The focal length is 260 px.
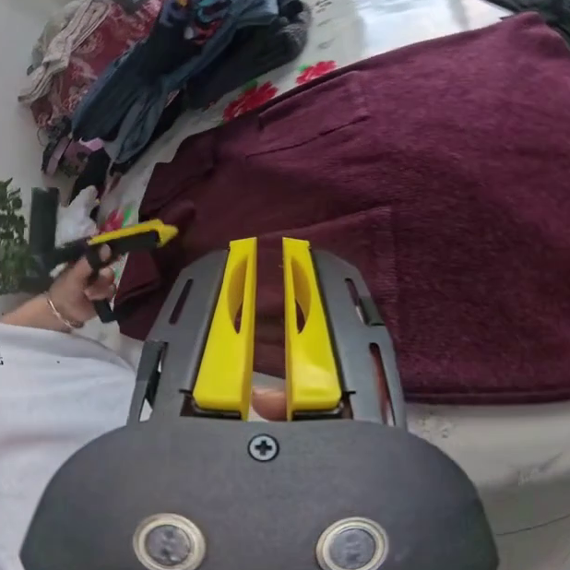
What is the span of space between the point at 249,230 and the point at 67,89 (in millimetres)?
1439

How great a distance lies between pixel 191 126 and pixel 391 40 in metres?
0.585

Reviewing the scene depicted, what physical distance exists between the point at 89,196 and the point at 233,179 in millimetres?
817

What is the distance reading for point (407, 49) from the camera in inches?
12.70

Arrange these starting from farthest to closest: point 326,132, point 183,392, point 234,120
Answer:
point 234,120, point 326,132, point 183,392

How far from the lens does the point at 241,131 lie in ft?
1.550

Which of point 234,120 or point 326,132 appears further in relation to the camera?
point 234,120

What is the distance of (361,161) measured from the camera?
12.50 inches

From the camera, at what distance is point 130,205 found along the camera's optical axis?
68.4cm

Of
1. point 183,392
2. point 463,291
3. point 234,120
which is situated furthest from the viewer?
point 234,120

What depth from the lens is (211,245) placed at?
0.421 m

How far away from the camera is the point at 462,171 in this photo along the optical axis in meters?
0.245

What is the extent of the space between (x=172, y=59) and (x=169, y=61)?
0.041 feet

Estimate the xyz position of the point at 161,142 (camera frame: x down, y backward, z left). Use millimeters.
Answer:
(-471, -721, 406)

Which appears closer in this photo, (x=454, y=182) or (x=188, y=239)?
(x=454, y=182)

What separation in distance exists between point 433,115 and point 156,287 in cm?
53.5

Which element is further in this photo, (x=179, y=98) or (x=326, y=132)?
(x=179, y=98)

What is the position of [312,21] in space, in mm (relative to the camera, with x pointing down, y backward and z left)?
(-774, -529, -116)

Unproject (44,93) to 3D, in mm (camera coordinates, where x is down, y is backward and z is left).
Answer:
(-1067, -805, 1370)

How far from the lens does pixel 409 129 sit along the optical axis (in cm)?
29.1

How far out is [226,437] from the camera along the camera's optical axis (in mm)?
50

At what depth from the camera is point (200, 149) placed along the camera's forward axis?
512 millimetres
